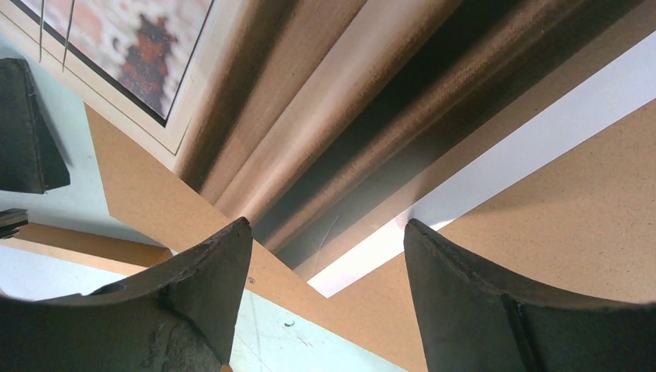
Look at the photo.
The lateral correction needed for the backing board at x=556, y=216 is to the right.
